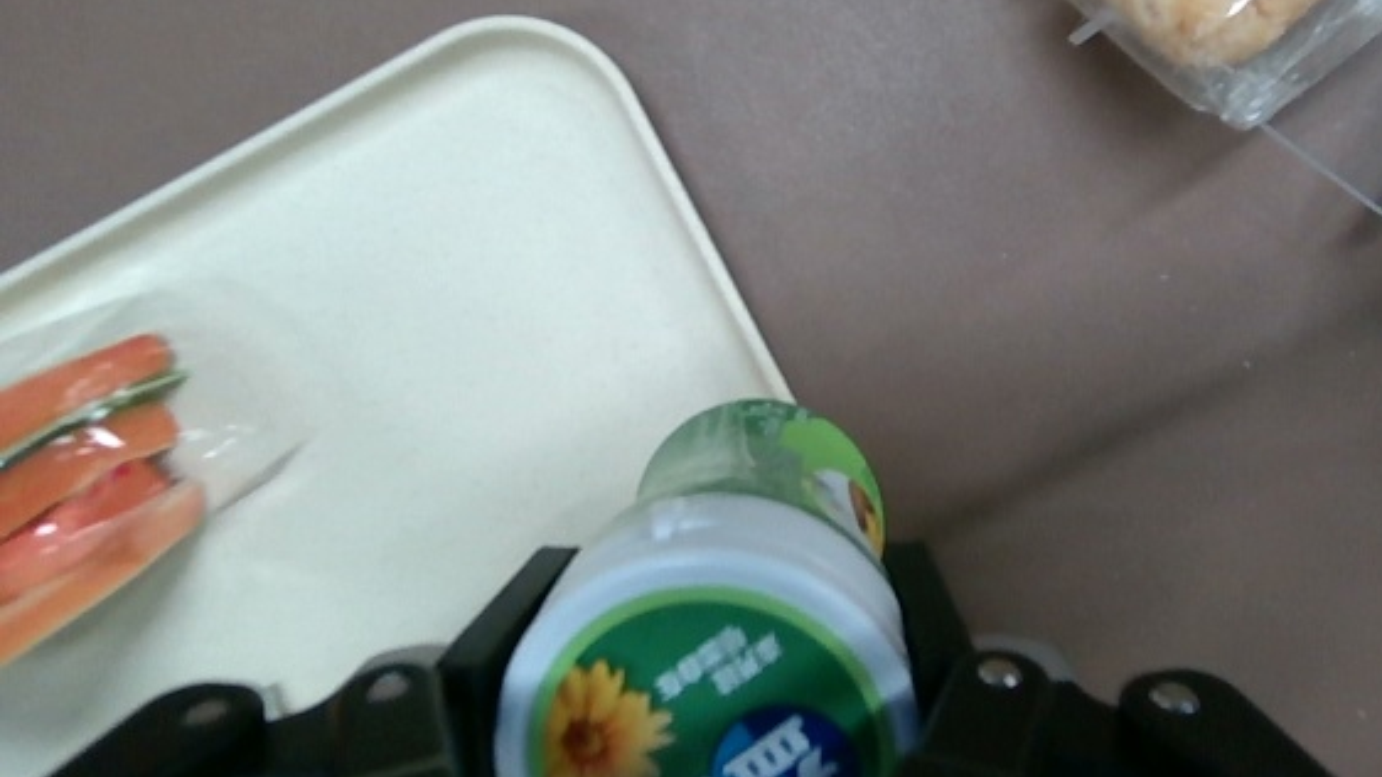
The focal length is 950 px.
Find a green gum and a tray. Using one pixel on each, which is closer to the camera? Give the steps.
Green gum: at (714, 645), depth ~ 11.6 cm
Tray: at (443, 276), depth ~ 23.7 cm
Depths: 11.6 < 23.7
Closer to the camera: green gum
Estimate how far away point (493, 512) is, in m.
0.236
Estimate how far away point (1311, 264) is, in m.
0.227
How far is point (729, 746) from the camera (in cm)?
11.7
